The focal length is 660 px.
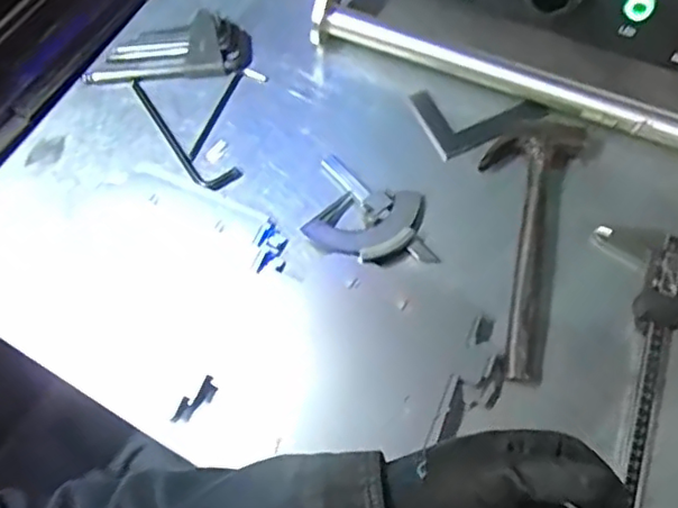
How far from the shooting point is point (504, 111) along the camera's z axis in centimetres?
68.2

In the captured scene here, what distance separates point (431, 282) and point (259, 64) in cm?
30.6

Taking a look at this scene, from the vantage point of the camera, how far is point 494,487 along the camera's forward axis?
366 millimetres

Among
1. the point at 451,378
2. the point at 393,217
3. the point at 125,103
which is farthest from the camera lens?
the point at 125,103

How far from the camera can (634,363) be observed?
58.8 cm

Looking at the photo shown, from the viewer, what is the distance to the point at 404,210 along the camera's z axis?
2.103 feet

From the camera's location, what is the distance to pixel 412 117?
684mm

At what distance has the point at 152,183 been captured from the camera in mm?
638

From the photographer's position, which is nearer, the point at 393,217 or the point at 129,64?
the point at 393,217

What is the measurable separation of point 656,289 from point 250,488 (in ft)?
1.36

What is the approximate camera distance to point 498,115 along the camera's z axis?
681mm

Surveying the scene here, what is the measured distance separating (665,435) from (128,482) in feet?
1.45

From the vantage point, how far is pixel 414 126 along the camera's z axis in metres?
0.68

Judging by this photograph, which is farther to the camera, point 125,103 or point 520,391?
point 125,103

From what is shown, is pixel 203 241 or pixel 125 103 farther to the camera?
pixel 125 103

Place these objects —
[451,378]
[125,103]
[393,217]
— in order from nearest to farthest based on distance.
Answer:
[451,378] → [393,217] → [125,103]

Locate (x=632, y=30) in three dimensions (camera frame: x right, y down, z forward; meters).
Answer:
(0.265, -0.201, 0.591)

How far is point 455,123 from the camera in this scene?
2.237 ft

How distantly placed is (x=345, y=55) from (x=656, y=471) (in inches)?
19.94

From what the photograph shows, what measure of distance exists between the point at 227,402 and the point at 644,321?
385 mm

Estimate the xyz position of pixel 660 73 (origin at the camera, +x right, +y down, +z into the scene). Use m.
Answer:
(0.337, -0.189, 0.687)

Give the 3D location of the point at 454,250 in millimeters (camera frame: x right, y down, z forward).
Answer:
(112, -4, 639)

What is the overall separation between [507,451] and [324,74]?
1.519ft
